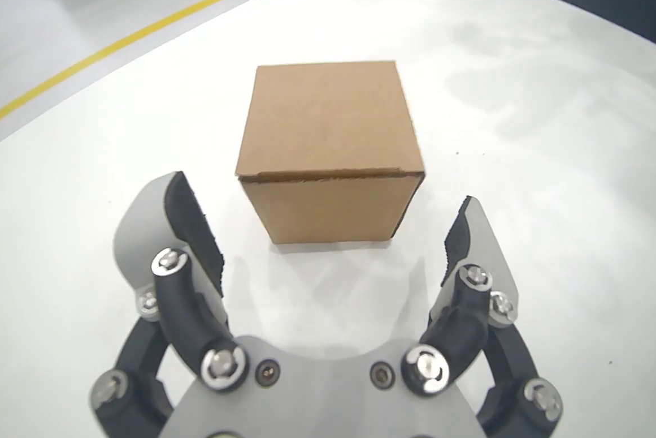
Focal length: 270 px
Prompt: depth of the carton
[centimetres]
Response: 12.2

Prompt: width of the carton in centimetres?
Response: 8.2

